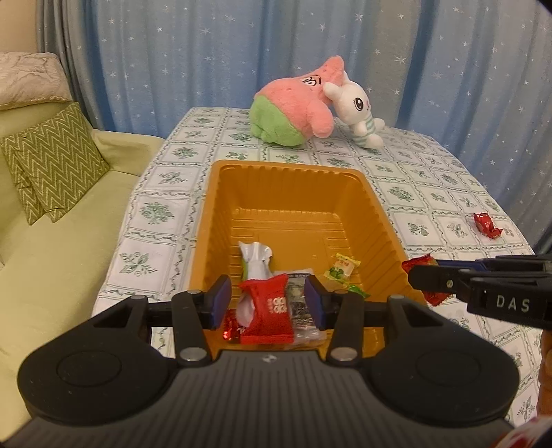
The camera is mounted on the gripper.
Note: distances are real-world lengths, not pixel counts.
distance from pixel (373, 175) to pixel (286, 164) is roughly 22 centimetres
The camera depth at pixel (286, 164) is 35 centimetres.
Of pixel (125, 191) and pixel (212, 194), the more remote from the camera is pixel (125, 191).
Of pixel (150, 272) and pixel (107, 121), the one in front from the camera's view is pixel (150, 272).
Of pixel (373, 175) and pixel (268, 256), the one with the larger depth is pixel (373, 175).
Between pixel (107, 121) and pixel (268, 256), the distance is 119 centimetres.
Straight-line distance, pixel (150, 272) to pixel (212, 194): 12 centimetres.
